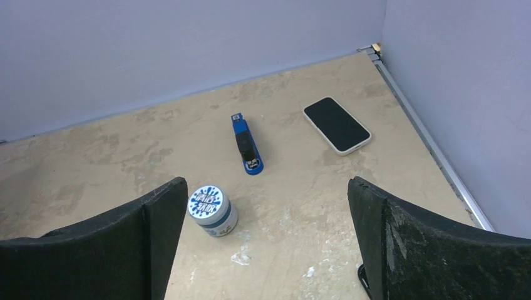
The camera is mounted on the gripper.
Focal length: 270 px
**How far is it, along the gripper's heading, from the fingertips to the white phone case @ x=356, y=147, in mm? Use a full sentence.**
The forward offset of the white phone case @ x=356, y=147 from the gripper's fingertips along the tool axis is 245mm.

**Compared with the jaws, is the white phone case @ x=356, y=147 on the left or the right? Use a full sentence.**
To line up with the white phone case @ x=356, y=147, the gripper must shift right.

